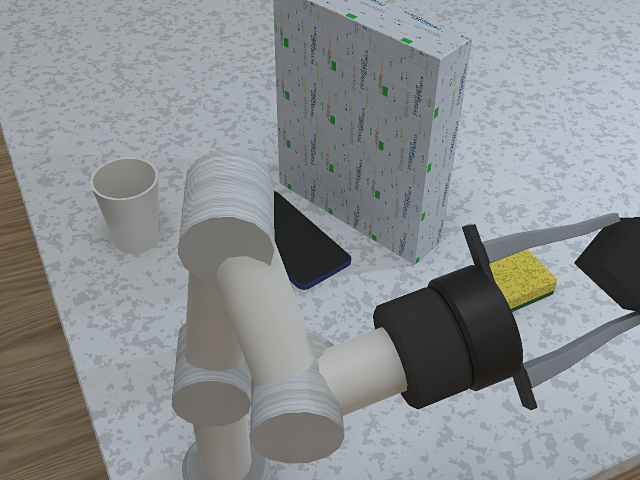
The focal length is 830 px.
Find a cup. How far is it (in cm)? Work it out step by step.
Position in the image: (131, 213)
Opposite edges: (123, 158), (126, 252)
Span in the image = √((126 - 123)² + (252 - 158)²) = 94 px
Real span ≈ 10.9 cm
Depth = focal length × real span / span in the image = 830 × 10.9 / 94 = 96.2 cm
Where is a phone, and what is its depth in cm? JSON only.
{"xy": [305, 247], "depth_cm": 97.8}
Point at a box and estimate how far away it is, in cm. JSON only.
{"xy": [370, 115], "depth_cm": 88.5}
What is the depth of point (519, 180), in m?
1.081
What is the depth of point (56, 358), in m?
1.626
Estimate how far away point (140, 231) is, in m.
0.953
